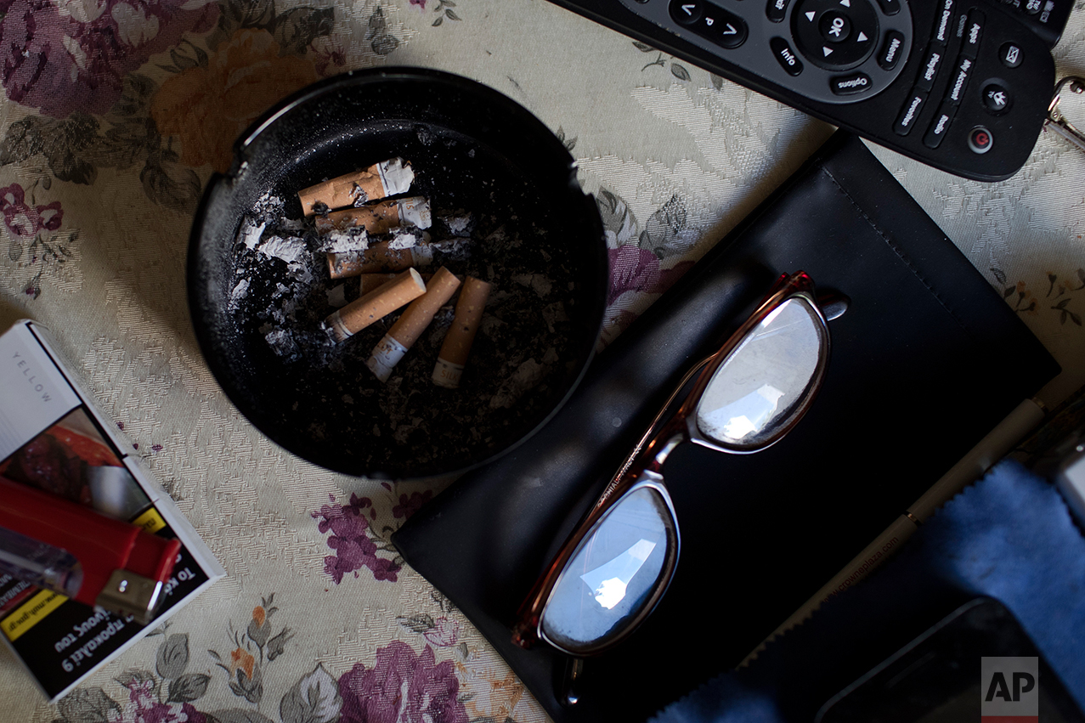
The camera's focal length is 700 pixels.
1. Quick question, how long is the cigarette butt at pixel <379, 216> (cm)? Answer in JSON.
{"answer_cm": 3.2}
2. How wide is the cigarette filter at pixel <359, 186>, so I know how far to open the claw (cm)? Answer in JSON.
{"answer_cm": 0.9}
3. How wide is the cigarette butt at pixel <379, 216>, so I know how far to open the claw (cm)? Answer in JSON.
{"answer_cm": 0.8}
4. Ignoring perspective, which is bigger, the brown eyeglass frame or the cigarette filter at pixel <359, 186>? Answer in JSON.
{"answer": "brown eyeglass frame"}
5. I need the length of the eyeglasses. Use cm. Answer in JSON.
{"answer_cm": 12.7}
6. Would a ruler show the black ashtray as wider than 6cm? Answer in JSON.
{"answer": true}
